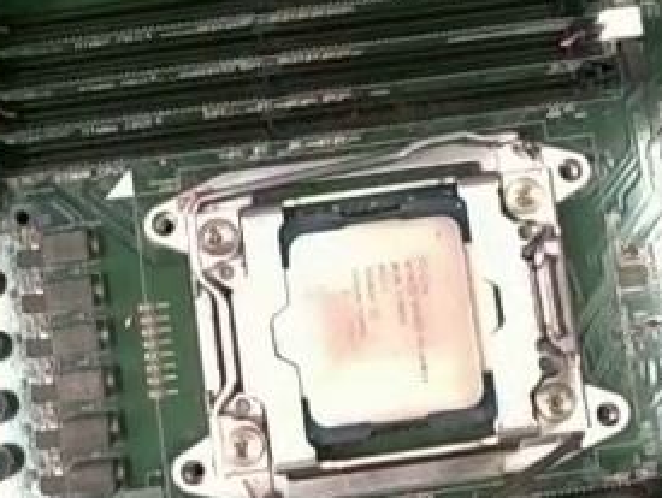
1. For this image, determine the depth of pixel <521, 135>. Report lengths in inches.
Approx. 8.7 in.
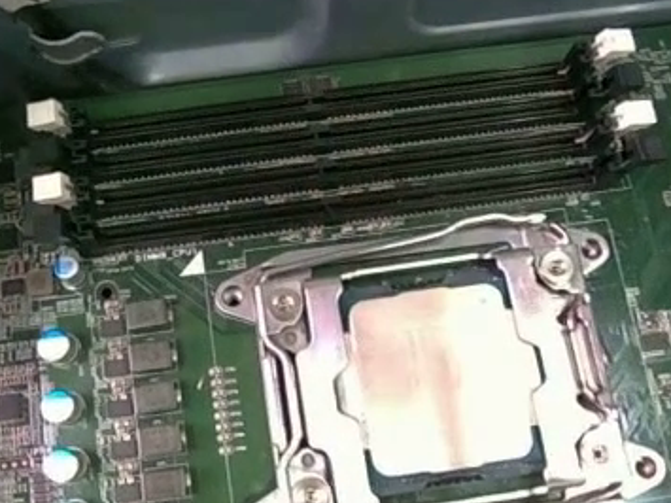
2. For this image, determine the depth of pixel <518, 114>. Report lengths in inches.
Approx. 8.2 in.
